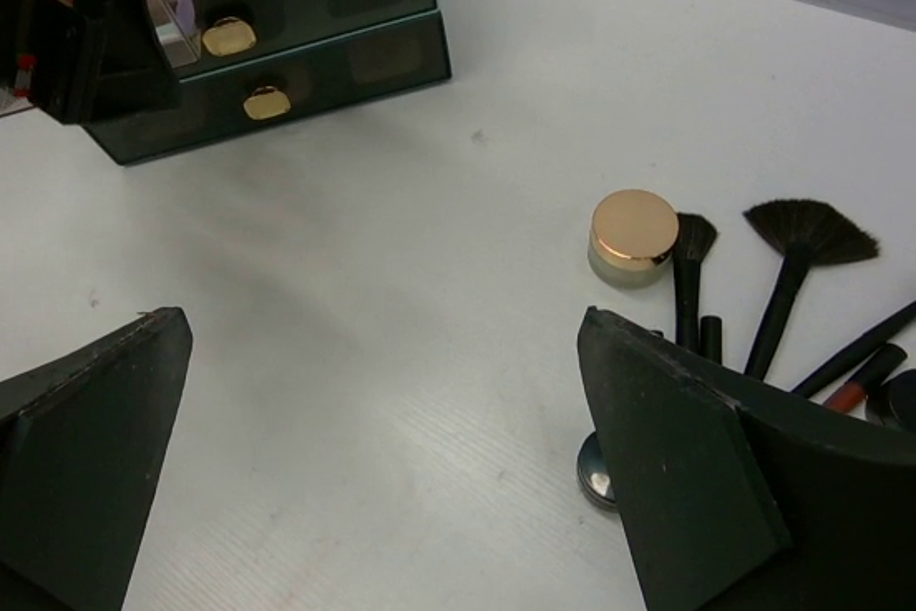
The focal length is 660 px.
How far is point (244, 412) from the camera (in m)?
0.475
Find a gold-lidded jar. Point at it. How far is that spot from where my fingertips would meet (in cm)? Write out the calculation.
Where the fingertips would meet: pixel (379, 322), depth ≈ 14.9 cm
Gold-lidded jar: pixel (634, 223), depth ≈ 43.8 cm
Ahead = object depth − fingertip depth = 43.8 − 14.9 = 28.9 cm
Right of the fingertips ≈ 17.2 cm
Down from the fingertips ≈ -2.5 cm
Total distance = √(ahead² + right² + down²) = √(28.9² + 17.2² + (-2.5)²) = 33.7 cm
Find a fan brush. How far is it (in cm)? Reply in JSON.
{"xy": [807, 231], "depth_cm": 45.0}
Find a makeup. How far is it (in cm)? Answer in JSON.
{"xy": [891, 356], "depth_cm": 39.6}
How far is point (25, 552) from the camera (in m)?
0.083
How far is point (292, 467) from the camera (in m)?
0.447
